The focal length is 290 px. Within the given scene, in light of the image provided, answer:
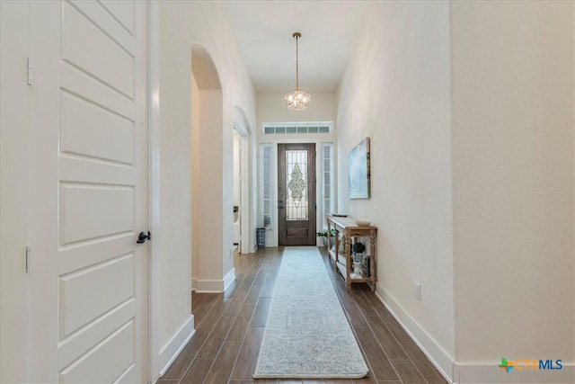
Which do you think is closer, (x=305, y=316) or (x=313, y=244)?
(x=305, y=316)

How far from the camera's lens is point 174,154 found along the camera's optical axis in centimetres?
213

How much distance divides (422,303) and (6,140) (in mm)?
2443

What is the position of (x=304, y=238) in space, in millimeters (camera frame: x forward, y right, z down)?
(6680, 384, 1080)

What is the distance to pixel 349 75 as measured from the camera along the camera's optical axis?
16.4 feet

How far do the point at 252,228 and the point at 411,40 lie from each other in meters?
4.52

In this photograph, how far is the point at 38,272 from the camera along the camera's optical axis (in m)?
1.03

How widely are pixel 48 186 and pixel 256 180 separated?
5.35 m

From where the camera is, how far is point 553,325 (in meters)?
1.67

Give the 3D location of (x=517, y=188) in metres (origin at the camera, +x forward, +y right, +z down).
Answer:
(1.67, 1.33, -0.02)

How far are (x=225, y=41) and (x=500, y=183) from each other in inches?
133

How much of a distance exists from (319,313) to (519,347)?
1.51 meters

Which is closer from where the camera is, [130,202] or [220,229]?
[130,202]

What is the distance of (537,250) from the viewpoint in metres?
1.66

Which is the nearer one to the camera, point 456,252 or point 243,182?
point 456,252

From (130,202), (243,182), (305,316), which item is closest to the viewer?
(130,202)

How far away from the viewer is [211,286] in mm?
3377

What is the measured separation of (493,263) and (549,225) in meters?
0.38

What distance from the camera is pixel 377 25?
3240mm

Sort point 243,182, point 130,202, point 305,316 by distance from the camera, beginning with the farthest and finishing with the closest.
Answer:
1. point 243,182
2. point 305,316
3. point 130,202

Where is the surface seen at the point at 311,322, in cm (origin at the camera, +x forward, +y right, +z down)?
(254, 21, 114)

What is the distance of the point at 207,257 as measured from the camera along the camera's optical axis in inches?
134

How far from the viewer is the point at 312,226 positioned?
6680mm
